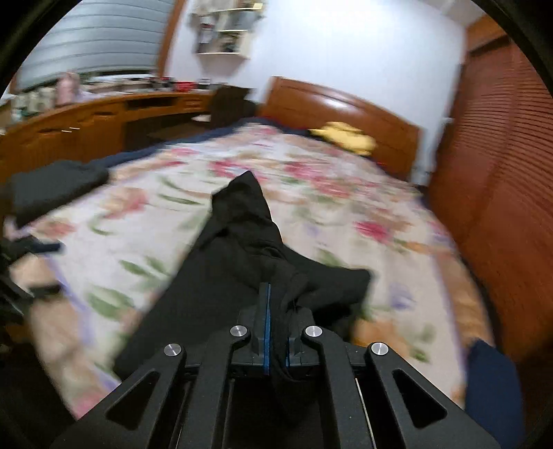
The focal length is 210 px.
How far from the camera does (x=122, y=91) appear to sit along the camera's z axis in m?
1.081

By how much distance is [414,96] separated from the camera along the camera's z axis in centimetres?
118.2

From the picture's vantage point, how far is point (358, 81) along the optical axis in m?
1.303

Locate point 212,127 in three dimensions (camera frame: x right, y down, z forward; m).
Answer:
(-0.372, -0.598, 1.202)

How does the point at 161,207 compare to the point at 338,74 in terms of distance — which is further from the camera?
the point at 338,74

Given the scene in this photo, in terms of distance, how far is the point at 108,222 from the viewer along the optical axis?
0.362 metres

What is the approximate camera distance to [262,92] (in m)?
1.585

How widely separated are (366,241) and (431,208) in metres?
0.806

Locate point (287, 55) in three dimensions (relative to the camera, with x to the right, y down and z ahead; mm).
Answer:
(106, -1391, 1390)

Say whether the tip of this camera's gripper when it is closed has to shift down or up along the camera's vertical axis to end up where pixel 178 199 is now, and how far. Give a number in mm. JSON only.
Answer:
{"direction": "up", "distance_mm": 104}

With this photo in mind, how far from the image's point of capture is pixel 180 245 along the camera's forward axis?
38.4 centimetres

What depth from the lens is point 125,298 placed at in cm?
24.7

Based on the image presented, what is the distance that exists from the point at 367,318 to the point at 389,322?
0.155 feet

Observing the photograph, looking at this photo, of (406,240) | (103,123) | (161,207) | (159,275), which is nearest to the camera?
(159,275)

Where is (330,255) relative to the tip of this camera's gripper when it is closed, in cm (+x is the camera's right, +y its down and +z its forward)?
(12.8, 2.9, 35.8)

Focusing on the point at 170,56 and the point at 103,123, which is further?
the point at 170,56

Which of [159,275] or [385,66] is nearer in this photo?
[159,275]

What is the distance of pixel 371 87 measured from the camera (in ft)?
4.232

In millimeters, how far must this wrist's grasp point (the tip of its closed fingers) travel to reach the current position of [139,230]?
364

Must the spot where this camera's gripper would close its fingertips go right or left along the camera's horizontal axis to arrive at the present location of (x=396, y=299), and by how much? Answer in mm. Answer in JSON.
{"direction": "right", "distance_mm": 255}

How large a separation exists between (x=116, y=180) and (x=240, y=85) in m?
1.562

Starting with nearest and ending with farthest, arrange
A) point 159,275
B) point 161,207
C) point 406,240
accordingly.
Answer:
point 159,275 < point 161,207 < point 406,240

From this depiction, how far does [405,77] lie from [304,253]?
164.8cm

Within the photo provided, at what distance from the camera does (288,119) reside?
1.573m

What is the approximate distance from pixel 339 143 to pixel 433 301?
1280 mm

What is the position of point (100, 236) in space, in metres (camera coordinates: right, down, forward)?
(-0.330, 0.019, 0.322)

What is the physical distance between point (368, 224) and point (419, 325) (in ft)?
1.283
